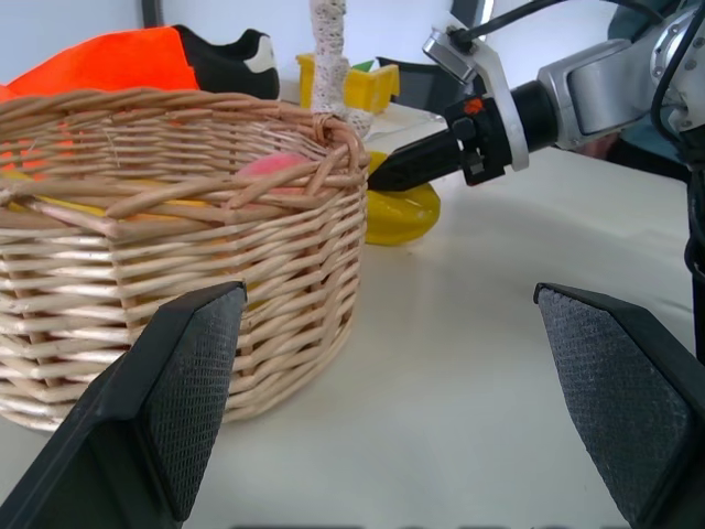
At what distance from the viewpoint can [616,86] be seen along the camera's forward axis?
265 millimetres

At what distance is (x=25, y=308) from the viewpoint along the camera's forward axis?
13.3 centimetres

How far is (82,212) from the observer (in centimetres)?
12.3

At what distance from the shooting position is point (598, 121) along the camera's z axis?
10.85 inches

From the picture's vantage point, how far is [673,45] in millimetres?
241

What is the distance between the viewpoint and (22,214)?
0.408 ft

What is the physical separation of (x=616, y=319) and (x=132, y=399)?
0.252 feet

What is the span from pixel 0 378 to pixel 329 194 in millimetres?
141

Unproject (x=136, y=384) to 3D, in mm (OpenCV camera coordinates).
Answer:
(-31, 17, 61)

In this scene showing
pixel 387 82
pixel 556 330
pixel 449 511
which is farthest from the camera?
pixel 387 82

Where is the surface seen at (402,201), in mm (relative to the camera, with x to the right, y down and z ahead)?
(38, -50, 333)

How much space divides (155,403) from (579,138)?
0.306 meters

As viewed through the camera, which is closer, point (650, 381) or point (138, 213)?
point (650, 381)

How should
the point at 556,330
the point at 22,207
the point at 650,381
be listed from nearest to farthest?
the point at 650,381 < the point at 556,330 < the point at 22,207

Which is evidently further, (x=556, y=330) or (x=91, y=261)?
(x=91, y=261)

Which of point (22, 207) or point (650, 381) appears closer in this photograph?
point (650, 381)

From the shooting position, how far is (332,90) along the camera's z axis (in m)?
0.247

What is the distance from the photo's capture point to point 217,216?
135 millimetres

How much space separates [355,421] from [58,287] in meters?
0.130

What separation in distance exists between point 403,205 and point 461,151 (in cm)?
6.0

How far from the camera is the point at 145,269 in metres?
0.134

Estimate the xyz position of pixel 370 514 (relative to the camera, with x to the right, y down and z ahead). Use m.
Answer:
(0.007, 0.094, 0.163)

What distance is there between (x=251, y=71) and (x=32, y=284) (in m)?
0.444
